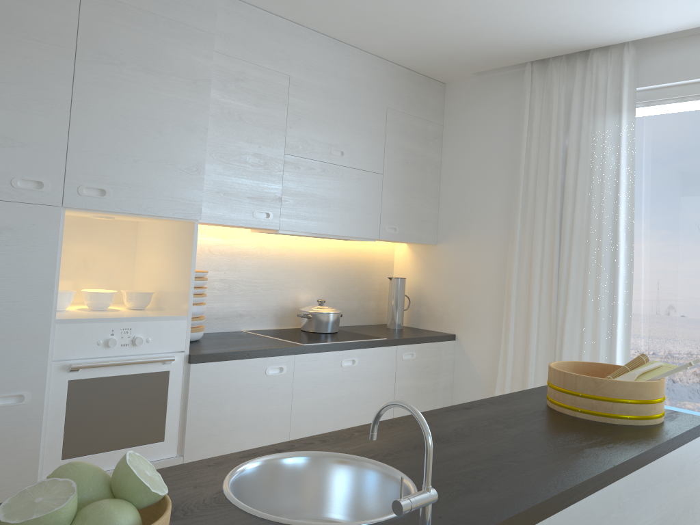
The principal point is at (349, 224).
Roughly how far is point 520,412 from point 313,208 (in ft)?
5.88

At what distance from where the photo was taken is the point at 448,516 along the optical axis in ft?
3.75

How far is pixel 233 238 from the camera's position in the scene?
11.6 feet

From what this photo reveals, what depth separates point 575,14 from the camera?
3.02 m

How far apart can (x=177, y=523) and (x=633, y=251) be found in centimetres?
293

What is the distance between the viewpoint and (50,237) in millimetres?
2269

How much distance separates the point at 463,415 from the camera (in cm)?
191

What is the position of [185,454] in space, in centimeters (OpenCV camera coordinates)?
(-73, 102, 267)

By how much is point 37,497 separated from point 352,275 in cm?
353

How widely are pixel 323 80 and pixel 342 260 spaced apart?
126 centimetres

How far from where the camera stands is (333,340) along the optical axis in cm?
341

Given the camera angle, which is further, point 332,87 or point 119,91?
point 332,87

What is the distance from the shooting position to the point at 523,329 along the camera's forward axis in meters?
3.66

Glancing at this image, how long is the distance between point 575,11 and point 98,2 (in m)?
2.19

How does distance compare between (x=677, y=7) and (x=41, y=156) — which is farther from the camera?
(x=677, y=7)

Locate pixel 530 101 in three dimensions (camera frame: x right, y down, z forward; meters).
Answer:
(1.13, -0.77, 3.77)

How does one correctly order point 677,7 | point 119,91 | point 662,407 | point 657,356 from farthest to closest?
point 657,356 → point 677,7 → point 119,91 → point 662,407

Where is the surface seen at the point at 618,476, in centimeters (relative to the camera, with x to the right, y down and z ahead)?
(68, 63, 152)

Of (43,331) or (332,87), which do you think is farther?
(332,87)

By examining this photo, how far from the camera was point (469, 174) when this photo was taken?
13.5 feet

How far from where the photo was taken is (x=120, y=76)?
245cm

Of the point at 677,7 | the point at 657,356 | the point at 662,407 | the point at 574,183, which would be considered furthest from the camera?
the point at 574,183

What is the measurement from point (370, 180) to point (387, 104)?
1.70ft
